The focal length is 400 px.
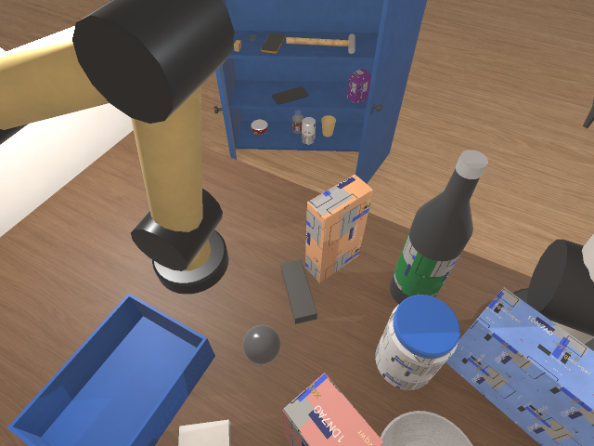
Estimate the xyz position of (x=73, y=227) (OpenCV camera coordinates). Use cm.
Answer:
(-42.8, 0.8, 75.9)

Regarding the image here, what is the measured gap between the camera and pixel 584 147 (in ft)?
6.52

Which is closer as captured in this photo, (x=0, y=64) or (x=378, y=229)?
(x=0, y=64)

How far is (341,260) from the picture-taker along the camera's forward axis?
67.8 centimetres

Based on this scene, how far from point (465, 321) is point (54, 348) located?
65.1 cm

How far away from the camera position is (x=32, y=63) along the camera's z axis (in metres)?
0.38

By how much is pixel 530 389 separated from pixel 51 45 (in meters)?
0.64

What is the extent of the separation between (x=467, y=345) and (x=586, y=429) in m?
0.15

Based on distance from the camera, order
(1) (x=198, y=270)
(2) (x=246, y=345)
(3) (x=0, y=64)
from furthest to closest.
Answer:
(1) (x=198, y=270) → (2) (x=246, y=345) → (3) (x=0, y=64)

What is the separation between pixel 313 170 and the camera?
1.89m

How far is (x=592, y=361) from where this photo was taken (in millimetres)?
456

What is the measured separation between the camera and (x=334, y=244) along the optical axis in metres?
0.62

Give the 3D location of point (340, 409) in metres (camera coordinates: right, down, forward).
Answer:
(0.045, 0.193, 0.411)

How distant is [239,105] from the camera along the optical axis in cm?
178.1

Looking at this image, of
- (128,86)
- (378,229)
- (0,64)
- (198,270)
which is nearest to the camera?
(128,86)

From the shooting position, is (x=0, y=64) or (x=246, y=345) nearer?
(x=0, y=64)

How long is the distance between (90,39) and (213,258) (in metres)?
0.41

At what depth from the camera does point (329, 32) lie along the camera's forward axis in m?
1.70

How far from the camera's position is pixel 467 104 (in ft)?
7.24

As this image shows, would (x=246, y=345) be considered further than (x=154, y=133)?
Yes

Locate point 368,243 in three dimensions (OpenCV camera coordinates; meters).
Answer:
(0.132, 0.039, 0.735)

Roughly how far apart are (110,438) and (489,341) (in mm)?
514

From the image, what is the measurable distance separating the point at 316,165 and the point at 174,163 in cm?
149.0
